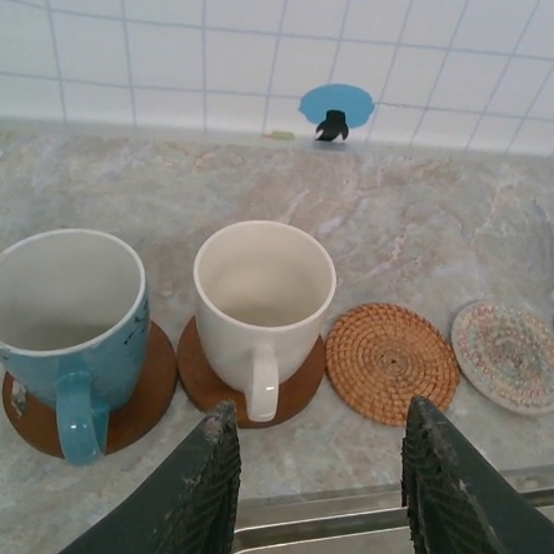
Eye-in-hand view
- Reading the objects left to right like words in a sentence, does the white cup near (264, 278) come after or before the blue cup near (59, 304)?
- after
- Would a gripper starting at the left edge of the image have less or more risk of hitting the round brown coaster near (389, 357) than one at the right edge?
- less
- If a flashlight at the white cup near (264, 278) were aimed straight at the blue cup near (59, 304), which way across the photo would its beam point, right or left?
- left
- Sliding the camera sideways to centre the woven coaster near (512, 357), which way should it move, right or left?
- right
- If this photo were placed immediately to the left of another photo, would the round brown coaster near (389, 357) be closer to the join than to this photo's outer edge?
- yes
